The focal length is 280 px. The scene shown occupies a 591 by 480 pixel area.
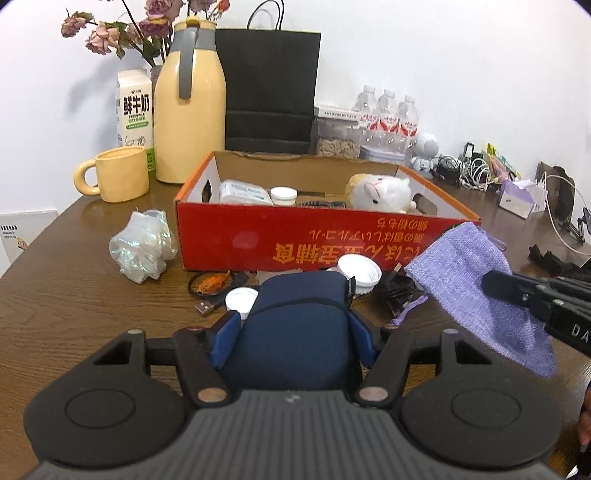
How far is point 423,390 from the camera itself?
0.187 ft

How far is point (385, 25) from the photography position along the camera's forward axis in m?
0.551

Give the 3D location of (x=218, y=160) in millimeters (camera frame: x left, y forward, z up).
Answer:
(121, 415, 138)

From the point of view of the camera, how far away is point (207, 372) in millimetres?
70

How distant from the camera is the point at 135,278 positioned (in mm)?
225

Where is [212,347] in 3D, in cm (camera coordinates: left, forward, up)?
(3.2, 9.9, -3.9)

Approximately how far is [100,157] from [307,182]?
1.223ft

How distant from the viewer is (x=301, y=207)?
9.06 inches

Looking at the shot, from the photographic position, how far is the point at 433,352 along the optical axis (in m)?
0.089

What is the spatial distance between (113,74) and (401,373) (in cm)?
85.8

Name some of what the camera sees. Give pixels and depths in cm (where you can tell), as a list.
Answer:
- black cable (397, 292)
- black ring (190, 285)
- black paper bag (270, 89): 53.5 cm
- plush sheep (384, 194): 30.3 cm
- open red cardboard box (296, 236): 24.5 cm
- small white jar (283, 196): 40.7 cm

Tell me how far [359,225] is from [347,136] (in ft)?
1.396

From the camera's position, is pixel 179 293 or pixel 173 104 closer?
pixel 179 293

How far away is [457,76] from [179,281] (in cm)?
93.9

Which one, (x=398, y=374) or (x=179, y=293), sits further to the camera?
(x=179, y=293)

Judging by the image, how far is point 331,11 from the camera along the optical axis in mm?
524

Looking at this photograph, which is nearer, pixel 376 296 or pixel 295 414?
pixel 295 414

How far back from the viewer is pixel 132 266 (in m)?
0.215
